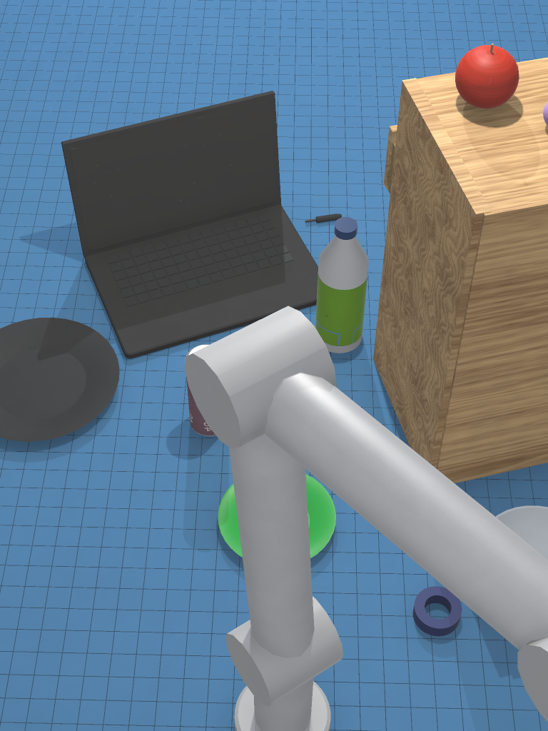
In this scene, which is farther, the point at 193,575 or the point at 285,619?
the point at 193,575

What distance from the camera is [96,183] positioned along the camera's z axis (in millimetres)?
1742

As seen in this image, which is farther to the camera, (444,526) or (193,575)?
(193,575)

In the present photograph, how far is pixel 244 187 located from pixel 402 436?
0.490 metres

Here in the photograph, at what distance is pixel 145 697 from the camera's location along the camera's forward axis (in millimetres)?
1367

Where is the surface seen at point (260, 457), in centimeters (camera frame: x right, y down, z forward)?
(-1.0, 7.3, 94.9)

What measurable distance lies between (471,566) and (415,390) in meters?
0.698

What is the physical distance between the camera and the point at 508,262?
49.44 inches

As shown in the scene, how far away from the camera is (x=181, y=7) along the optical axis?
226.7cm

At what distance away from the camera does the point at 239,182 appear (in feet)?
6.022

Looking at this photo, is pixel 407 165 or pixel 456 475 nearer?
pixel 407 165

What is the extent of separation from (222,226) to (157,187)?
12.9 centimetres

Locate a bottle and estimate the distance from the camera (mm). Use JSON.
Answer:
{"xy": [342, 289], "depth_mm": 1606}

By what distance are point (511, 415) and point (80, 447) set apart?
567 millimetres

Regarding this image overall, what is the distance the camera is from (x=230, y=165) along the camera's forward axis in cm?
181.1

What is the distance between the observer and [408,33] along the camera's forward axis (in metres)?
2.216

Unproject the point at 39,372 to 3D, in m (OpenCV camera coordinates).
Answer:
(-0.329, 0.010, 1.674)

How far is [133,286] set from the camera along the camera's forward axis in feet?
5.817

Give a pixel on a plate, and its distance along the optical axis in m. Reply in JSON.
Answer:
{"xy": [53, 377], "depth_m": 1.668}
